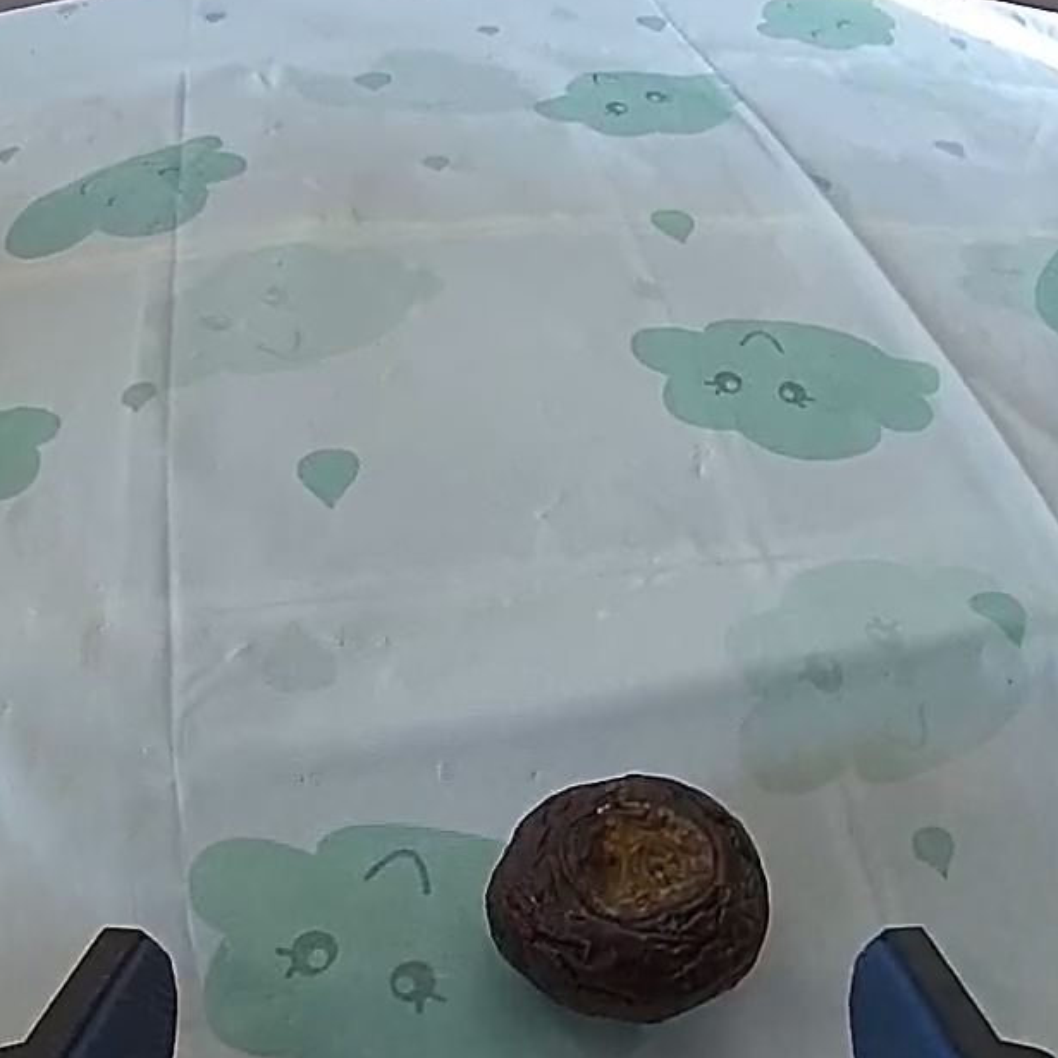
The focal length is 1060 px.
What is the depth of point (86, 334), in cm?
21.4
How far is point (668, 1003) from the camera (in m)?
0.131
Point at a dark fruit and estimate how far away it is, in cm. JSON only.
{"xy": [623, 902], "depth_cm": 13.0}
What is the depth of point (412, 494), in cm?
19.2
